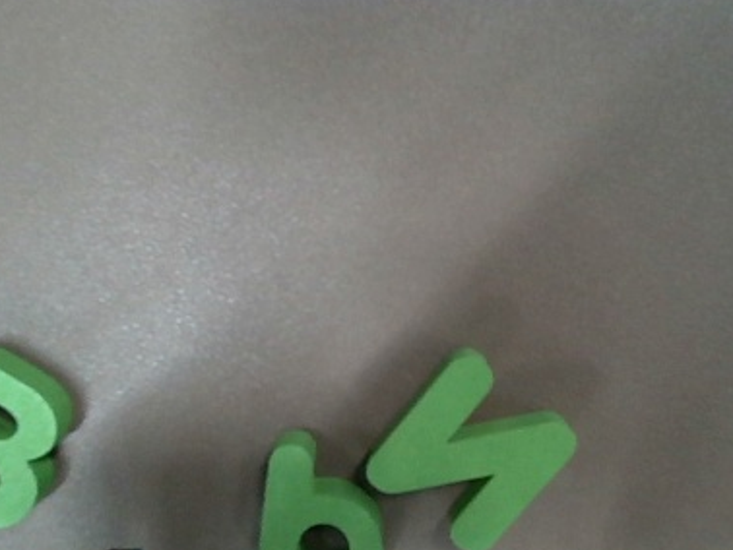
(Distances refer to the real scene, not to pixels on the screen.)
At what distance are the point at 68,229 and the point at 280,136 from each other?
0.044 metres

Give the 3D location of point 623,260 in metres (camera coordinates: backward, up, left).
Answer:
(-0.140, 0.003, -0.049)

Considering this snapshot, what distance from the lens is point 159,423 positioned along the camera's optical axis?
15.0 cm

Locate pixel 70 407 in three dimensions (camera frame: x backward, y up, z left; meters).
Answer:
(-0.149, -0.026, 0.057)

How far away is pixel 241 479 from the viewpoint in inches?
5.94

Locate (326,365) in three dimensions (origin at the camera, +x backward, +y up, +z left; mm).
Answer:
(-146, -18, 8)

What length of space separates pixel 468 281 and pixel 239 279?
0.142ft

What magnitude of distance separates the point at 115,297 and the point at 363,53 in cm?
6.5

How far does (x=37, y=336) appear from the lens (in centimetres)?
14.8

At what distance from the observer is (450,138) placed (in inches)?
5.45

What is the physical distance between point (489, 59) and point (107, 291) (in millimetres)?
83

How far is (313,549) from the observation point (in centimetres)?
15.1

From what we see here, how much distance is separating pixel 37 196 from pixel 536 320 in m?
0.096

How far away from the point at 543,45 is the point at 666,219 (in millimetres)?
40

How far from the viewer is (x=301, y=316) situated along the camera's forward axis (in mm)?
145

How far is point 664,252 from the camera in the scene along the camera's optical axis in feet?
0.458

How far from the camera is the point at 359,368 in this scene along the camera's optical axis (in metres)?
0.146

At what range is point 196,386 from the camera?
0.486 feet
